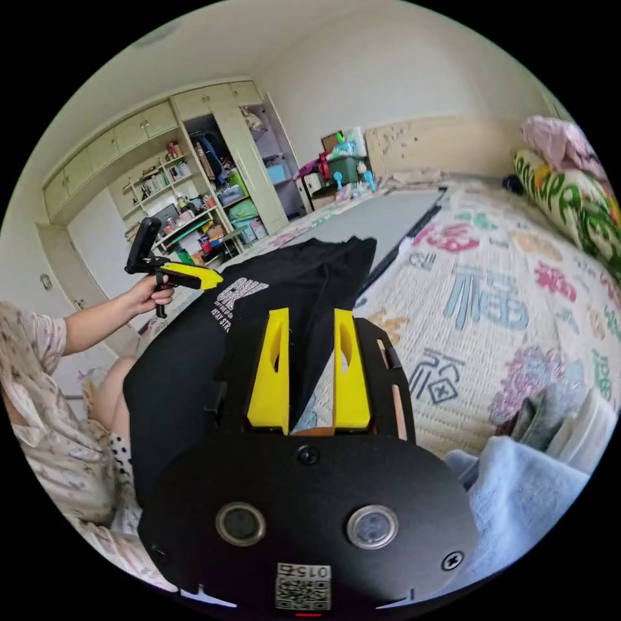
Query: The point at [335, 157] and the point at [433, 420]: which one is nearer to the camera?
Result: The point at [433, 420]
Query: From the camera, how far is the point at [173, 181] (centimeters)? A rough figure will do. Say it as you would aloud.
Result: Two hundred six centimetres
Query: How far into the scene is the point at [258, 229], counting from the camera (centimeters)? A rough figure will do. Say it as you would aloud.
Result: Two hundred ninety-seven centimetres
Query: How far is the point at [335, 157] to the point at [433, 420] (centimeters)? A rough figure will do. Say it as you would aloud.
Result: Two hundred fifty-four centimetres
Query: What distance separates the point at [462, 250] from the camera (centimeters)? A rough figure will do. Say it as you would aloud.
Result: Thirty-six centimetres
